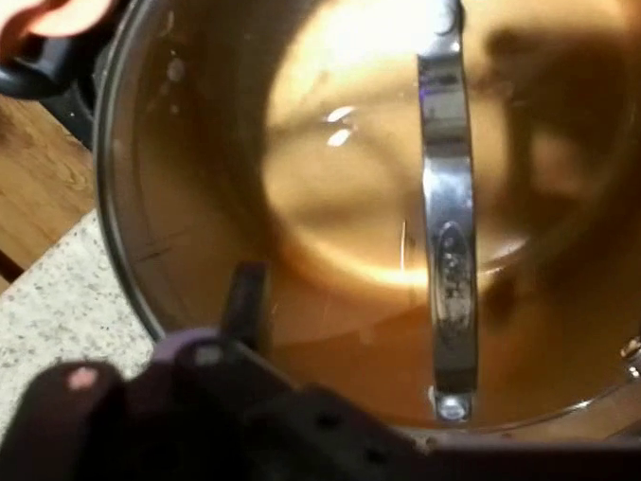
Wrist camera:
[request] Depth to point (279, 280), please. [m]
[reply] 0.348 m.
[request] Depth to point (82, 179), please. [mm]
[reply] 1428 mm.
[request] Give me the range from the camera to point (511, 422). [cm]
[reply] 28.8 cm.
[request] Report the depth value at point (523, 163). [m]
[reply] 0.324 m.
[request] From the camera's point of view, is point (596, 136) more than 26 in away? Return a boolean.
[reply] False
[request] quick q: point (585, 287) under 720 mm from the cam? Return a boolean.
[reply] True
